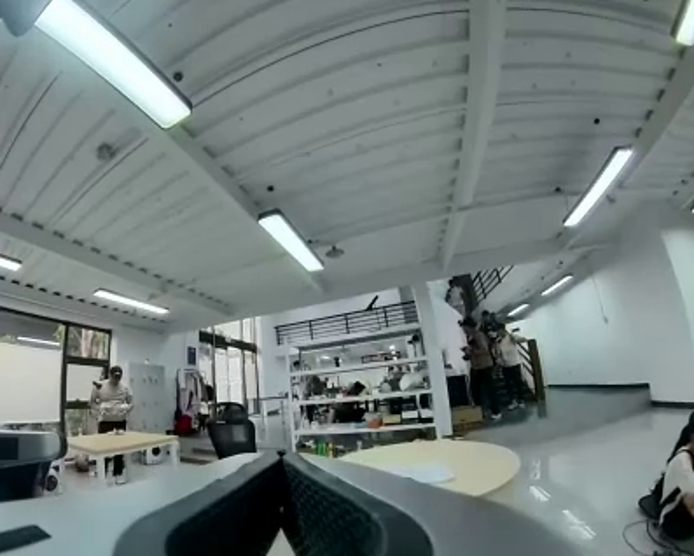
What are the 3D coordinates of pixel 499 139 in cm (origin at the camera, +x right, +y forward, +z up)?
(130.6, 211.7, 118.5)

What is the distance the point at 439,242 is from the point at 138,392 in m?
5.528

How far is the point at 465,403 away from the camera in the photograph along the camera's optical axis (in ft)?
15.731

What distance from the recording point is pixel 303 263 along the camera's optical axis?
283.1cm

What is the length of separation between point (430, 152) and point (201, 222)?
7.212ft

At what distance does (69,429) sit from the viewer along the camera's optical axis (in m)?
2.362

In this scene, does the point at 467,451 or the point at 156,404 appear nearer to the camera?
the point at 467,451

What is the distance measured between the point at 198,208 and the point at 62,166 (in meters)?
1.226

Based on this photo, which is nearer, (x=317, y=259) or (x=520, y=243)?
(x=317, y=259)

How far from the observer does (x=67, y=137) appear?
1.103 m

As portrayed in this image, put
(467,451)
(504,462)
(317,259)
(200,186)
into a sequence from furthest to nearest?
(317,259)
(200,186)
(467,451)
(504,462)

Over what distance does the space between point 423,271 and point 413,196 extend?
175.0 cm

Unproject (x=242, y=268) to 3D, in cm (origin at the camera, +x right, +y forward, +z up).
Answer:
(-141.8, 342.8, 16.2)

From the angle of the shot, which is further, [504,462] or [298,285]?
[298,285]

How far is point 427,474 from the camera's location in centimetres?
99.6

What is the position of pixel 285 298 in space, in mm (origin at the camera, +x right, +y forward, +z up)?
(-1061, 4521, -340)

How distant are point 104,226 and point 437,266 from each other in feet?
14.490

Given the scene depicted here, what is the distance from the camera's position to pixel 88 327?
10.950 feet

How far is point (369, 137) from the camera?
6.439 ft

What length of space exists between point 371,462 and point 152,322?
5.396 meters

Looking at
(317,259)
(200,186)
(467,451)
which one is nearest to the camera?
(467,451)

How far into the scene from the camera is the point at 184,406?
180.80 inches

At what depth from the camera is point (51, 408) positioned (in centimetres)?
221.1
